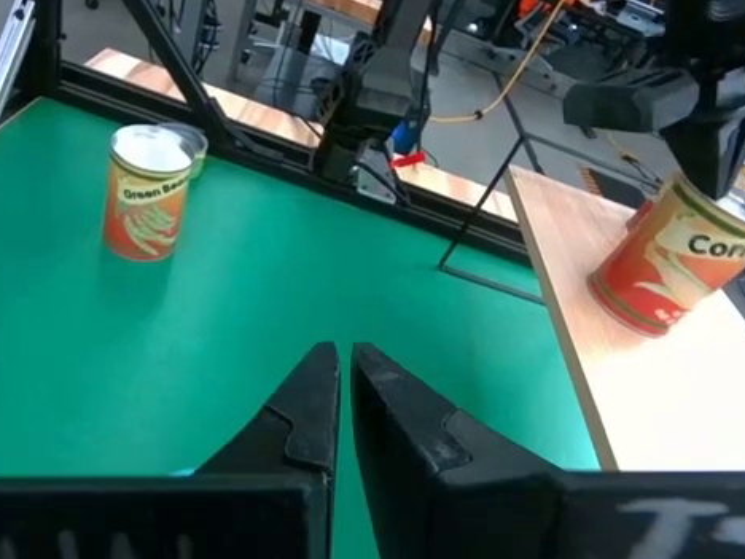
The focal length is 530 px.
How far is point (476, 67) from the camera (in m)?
4.03
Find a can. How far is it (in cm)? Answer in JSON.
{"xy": [152, 163], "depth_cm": 40.5}
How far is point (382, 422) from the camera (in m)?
0.08
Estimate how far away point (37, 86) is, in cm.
59.9
